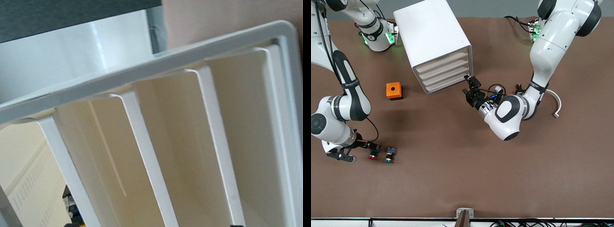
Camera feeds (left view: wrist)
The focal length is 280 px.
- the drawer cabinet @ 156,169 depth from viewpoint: 0.244 m
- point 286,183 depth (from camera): 0.293 m
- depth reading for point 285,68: 0.249 m
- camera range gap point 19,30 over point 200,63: 2.203 m
